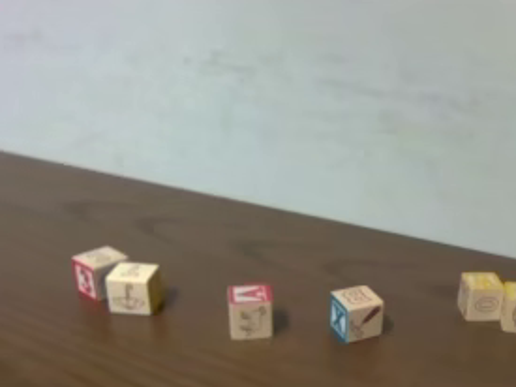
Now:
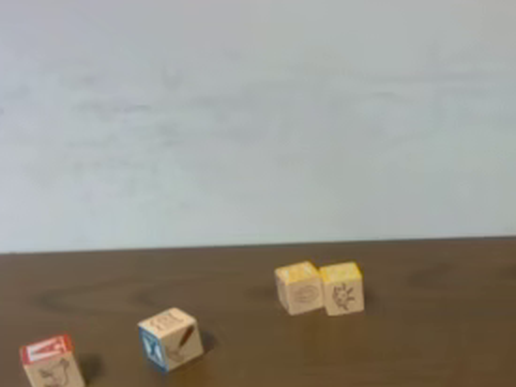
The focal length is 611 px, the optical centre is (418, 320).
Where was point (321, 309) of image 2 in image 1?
[496, 322]
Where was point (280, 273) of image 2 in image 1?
[466, 277]
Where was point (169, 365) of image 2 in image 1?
[349, 338]
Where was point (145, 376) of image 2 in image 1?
[324, 341]
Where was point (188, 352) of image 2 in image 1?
[368, 330]
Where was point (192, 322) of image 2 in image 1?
[379, 303]
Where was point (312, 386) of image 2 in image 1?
out of view
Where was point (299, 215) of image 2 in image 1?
[489, 225]
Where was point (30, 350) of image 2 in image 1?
[236, 291]
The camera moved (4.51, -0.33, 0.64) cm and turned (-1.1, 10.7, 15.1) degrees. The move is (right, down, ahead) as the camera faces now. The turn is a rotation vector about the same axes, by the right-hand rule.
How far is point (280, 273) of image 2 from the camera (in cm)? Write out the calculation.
Same point in image 1: (466, 277)
Lens distortion: small
Without the rotation = (466, 277) rotated by (1.1, -10.7, -15.1) degrees = (338, 269)
Disparity in x = 338 - 280 = 58 px
Pixels from centre = 338 - 418 = -80 px
Depth = (focal length * move right - pixels from centre * move ahead) / disparity = (611 * 4.51 - (-80) * 0.64) / 58 = (2755.61 - (-51.2)) / 58 = 2806.81 / 58 = 48.4 cm
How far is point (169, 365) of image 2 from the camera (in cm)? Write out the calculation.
Same point in image 1: (349, 338)
Lens distortion: small
Without the rotation = (349, 338) rotated by (1.1, -10.7, -15.1) degrees = (237, 360)
Disparity in x = 237 - 169 = 68 px
Pixels from centre = 237 - 418 = -181 px
Depth = (focal length * move right - pixels from centre * move ahead) / disparity = (611 * 4.51 - (-181) * 0.64) / 68 = (2755.61 - (-115.84)) / 68 = 2871.45 / 68 = 42.2 cm
